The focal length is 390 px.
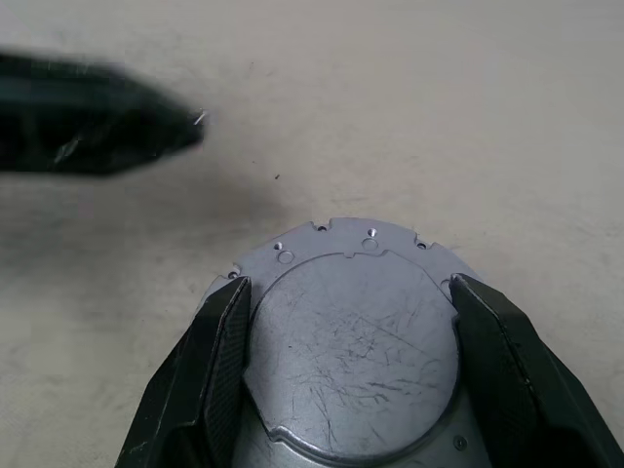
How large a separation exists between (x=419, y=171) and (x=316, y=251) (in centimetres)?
7.9

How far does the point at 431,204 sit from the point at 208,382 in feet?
0.39

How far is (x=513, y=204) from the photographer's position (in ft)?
0.51

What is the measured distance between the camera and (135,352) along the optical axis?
0.377ft

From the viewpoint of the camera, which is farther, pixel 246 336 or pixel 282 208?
pixel 282 208

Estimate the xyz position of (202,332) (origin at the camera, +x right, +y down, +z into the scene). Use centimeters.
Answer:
(-2.1, 2.0, 7.7)

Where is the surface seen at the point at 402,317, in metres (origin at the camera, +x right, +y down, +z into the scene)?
(0.024, 0.021, 0.097)

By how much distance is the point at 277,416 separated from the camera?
0.08m

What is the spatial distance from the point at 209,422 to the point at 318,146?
13.7cm

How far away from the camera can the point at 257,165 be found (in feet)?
0.56

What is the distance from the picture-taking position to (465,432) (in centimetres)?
8.2

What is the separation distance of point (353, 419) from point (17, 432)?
0.09 m

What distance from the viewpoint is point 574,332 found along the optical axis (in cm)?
12.2

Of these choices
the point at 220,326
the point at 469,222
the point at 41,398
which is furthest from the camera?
the point at 469,222

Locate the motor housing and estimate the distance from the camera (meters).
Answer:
[349,336], 0.094 meters

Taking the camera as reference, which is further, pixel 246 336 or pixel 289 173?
pixel 289 173

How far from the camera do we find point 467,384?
0.288 ft

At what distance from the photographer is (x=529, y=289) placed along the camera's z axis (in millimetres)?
132
